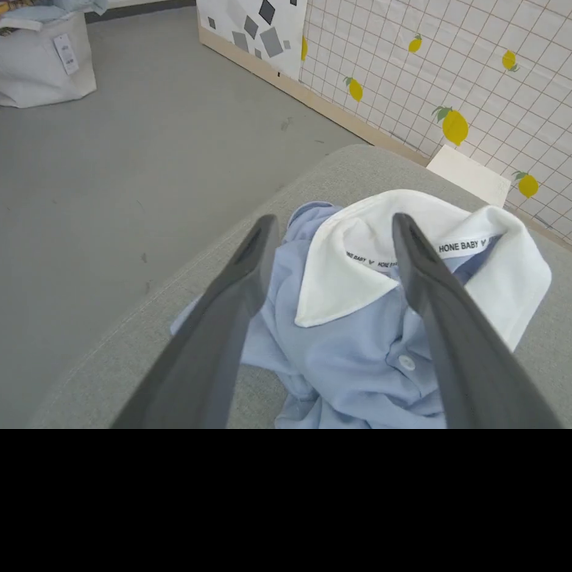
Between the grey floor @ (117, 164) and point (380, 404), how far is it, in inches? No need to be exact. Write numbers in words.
Thirty-six inches.

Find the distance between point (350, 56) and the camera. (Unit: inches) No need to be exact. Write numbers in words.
Thirty-six inches.

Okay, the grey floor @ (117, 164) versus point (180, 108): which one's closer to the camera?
The grey floor @ (117, 164).

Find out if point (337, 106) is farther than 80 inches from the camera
No.

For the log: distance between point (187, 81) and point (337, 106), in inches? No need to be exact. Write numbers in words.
Twenty-four inches.

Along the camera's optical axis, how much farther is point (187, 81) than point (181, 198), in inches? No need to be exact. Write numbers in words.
Fifteen inches.

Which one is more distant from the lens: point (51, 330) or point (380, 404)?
Point (51, 330).

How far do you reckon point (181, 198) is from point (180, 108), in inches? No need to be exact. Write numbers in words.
Seventeen inches.

